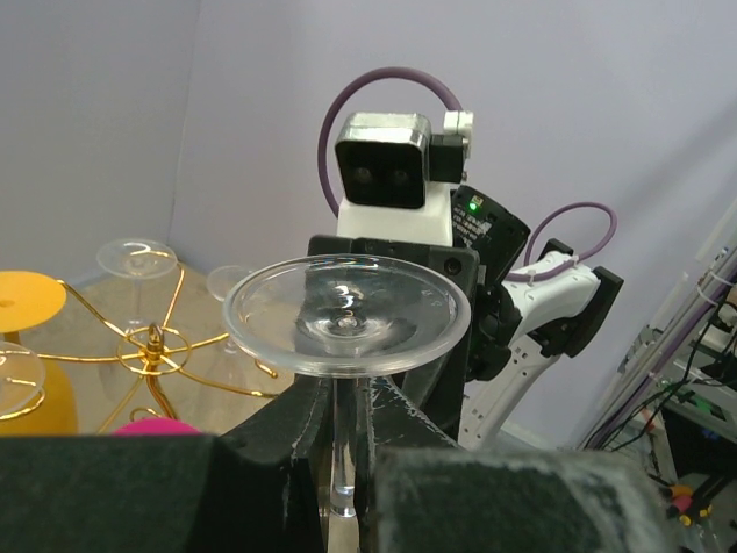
How far does the camera sit from point column 536, row 114, in inches? Answer in JSON.
=> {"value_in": 29.4}
Tell me the distance from the camera to point column 452, row 210. [inches] Answer in JSON.
=> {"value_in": 11.3}
Need depth of point column 228, row 84 from the camera. [inches] Answer in JSON.
=> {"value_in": 35.7}
Between point column 11, row 268 and point column 536, row 114, what's the distance, in inches? Answer in JSON.
=> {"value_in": 36.3}
Between point column 11, row 268 and point column 334, row 241, which is nearer the lens? Answer in JSON.
=> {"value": "point column 334, row 241"}
distance from point column 570, row 20 to point column 406, row 291, in inches? Answer in JSON.
=> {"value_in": 29.4}
Depth reading at point column 406, row 291, in inches? Answer in JSON.
=> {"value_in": 5.4}
Tell me how far it is between point column 334, row 241 and point column 228, row 84. [inches] Answer in JSON.
=> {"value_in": 32.8}
